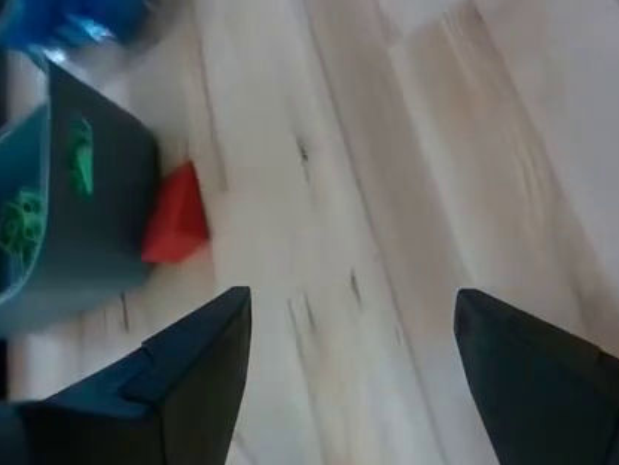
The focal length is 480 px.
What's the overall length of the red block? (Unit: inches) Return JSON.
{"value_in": 2.2}
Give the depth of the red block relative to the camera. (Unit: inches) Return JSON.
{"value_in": 10.4}
